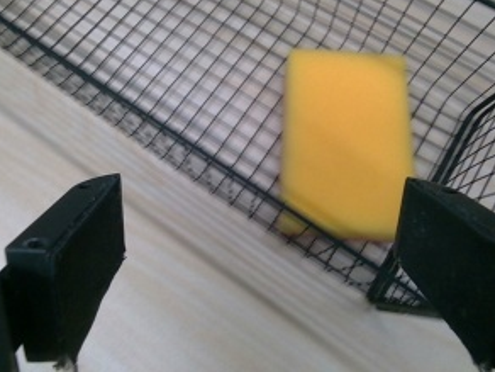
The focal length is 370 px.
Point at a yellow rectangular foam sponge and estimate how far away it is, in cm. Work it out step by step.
Position in the image: (346, 158)
Opposite edges: (283, 141), (410, 148)
Size in the image = √((410 - 283)² + (148 - 141)²) = 127 px
True size ≈ 6.9 cm
Distance = focal length × true size / size in the image = 370 × 6.9 / 127 = 20.1 cm
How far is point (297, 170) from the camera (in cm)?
19.8
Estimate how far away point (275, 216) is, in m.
0.223
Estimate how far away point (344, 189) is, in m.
0.194
